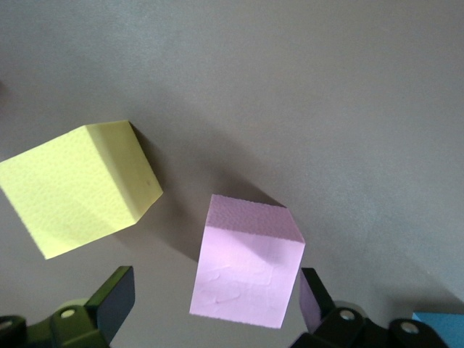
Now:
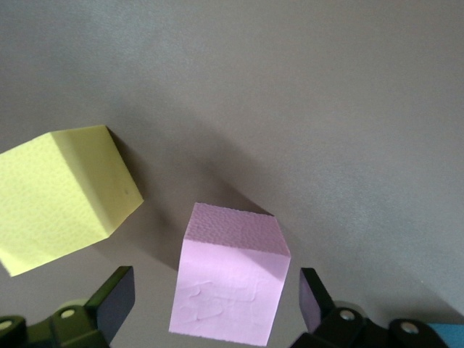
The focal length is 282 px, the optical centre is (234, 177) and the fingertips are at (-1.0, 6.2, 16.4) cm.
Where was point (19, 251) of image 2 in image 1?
[53, 235]
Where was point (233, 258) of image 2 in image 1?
[251, 244]
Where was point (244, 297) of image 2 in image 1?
[260, 281]
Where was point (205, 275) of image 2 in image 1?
[224, 260]
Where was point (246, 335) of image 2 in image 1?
[261, 317]
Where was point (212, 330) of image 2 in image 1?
[229, 312]
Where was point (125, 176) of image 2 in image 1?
[147, 168]
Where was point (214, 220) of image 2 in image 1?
[231, 210]
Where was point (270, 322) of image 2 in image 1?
[285, 305]
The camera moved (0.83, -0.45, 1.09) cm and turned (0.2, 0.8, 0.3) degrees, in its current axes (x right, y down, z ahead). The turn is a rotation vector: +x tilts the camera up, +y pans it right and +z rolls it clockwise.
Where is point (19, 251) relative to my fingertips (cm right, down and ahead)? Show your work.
Same point in image 1: (53, 235)
Lens distortion: small
Without the rotation = (53, 235) rotated by (-0.2, -0.8, -0.3) degrees = (48, 238)
Disparity in x = 48 - 19 = 29 px
Pixels from centre = 48 - 234 = -186 px
Depth = (focal length · move right - pixels from centre · move ahead) / disparity = (282 · 0.83 - (-186) · 1.09) / 29 = (234.06 - (-202.74)) / 29 = 436.8 / 29 = 15.1 cm
Right of the camera ≈ -11.7 cm
Down from the camera ≈ 4.0 cm
Offset = (right, down, depth) - fingertips = (-11.7, 4.0, 15.1) - (-1.0, 6.2, 16.4) = (-10.7, -2.2, -1.3) cm
Between the fingers? no
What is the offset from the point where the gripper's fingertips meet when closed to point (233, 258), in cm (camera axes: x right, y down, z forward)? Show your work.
Same point in image 1: (251, 244)
Lens distortion: small
Without the rotation = (251, 244) rotated by (-0.2, -0.8, -0.3) degrees = (247, 245)
Disparity in x = 247 - 233 = 14 px
Pixels from centre = 247 - 234 = 13 px
Depth = (focal length · move right - pixels from centre · move ahead) / disparity = (282 · 0.83 - 13 · 1.09) / 14 = (234.06 - 14.17) / 14 = 219.89 / 14 = 15.7 cm
Right of the camera = (x - centre x) · depth / focal length = (233 - 234) · 15.7 / 282 = -0.1 cm
Down from the camera = (y - centre y) · depth / focal length = (258 - 177) · 15.7 / 282 = 4.5 cm
Offset = (right, down, depth) - fingertips = (-0.1, 4.5, 15.7) - (-1.0, 6.2, 16.4) = (0.9, -1.7, -0.7) cm
Between the fingers? maybe
